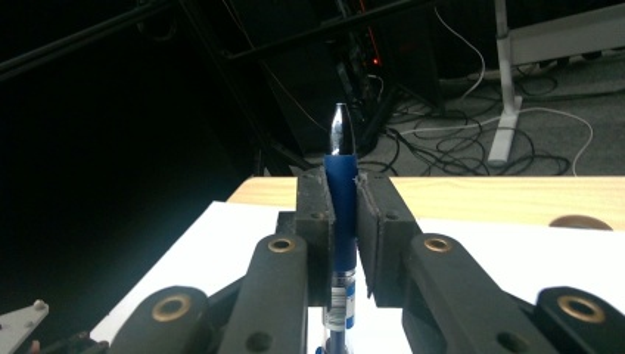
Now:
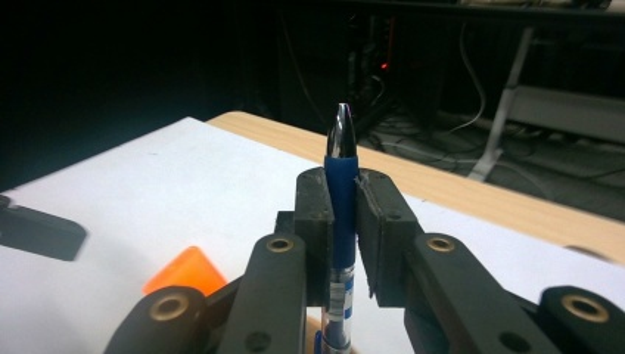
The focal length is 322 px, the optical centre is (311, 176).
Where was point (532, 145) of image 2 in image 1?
[553, 77]
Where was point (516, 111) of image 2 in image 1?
[519, 55]
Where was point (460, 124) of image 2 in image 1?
[472, 85]
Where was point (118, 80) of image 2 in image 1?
[151, 176]
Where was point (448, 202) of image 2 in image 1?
[446, 208]
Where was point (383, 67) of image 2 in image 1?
[375, 62]
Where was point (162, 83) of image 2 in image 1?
[187, 162]
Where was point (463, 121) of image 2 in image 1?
[473, 80]
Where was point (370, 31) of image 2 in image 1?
[350, 36]
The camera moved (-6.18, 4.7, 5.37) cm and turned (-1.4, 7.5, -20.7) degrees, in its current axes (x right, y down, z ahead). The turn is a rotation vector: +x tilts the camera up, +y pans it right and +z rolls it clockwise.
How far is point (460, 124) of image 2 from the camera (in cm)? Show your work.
Match in image 1: (472, 85)
Lens distortion: small
With the camera's turn undone = (472, 85) rotated by (1.4, -7.5, 20.7) degrees = (445, 135)
Disparity in x = 445 − 460 = -15 px
Pixels from centre = 445 − 311 = 134 px
Depth = (focal length × move right − pixels from centre × move ahead) / disparity = (322 × (-6.18) − 134 × 5.37) / (-15) = (-1989.96 − 719.58) / (-15) = -2709.54 / (-15) = 180.6 cm
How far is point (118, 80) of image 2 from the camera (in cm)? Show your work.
Match in image 1: (151, 176)
Lens distortion: small
With the camera's turn undone = (151, 176) rotated by (1.4, -7.5, 20.7) degrees = (108, 99)
Disparity in y = 99 − 80 = 19 px
Pixels from centre = 99 − 176 = -77 px
Depth = (focal length × move down − pixels from centre × move ahead) / disparity = (322 × 4.7 − (-77) × 5.37) / 19 = (1513.4 − (-413.49)) / 19 = 1926.89 / 19 = 101.4 cm
